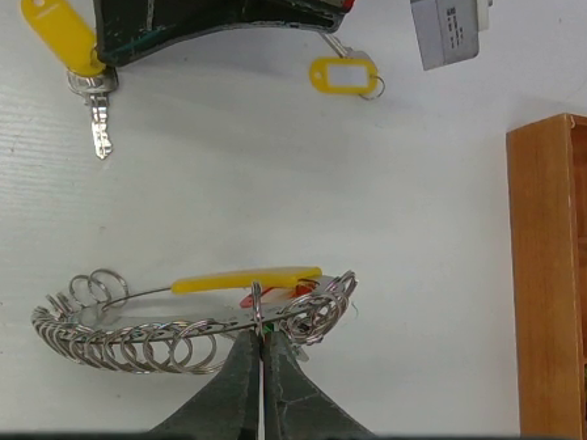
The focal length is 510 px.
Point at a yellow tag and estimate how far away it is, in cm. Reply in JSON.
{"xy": [47, 12], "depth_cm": 25.1}
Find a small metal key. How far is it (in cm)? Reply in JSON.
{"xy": [96, 88], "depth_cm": 26.0}
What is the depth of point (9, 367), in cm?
23.9
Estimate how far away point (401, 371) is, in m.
0.336
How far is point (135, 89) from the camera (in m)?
0.269
